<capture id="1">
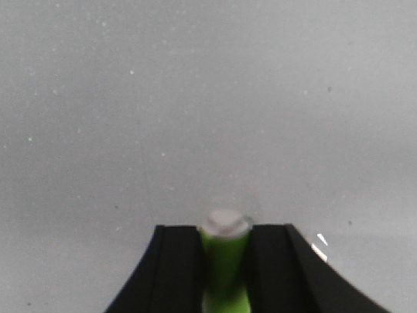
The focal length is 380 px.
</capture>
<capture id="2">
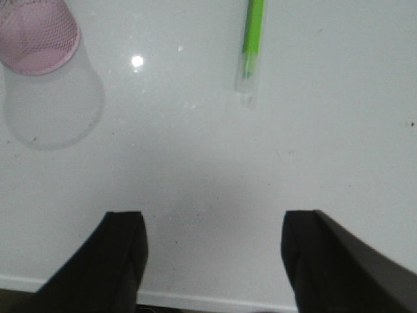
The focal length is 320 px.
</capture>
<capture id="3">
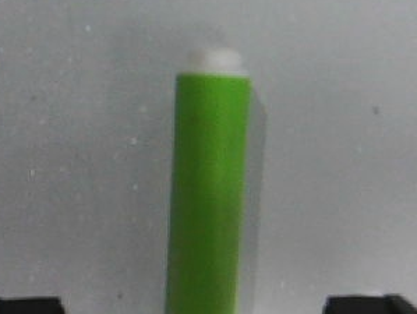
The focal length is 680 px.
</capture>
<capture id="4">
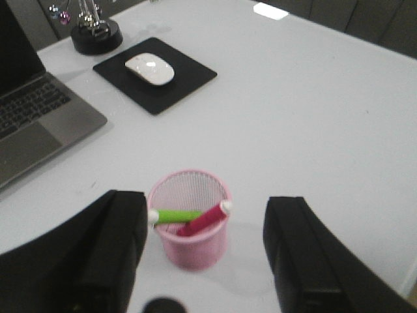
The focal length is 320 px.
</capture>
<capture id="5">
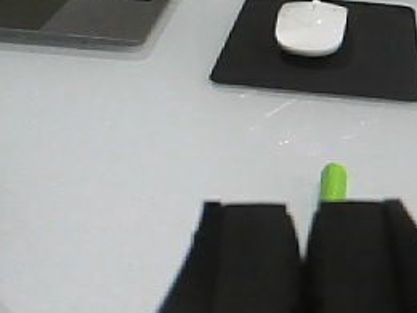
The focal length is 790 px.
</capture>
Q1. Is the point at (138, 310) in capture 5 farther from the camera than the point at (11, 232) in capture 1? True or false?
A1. true

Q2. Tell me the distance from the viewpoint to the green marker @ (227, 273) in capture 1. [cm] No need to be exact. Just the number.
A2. 11

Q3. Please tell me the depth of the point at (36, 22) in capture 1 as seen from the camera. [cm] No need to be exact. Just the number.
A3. 11

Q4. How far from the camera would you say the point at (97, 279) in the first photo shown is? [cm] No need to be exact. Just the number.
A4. 13

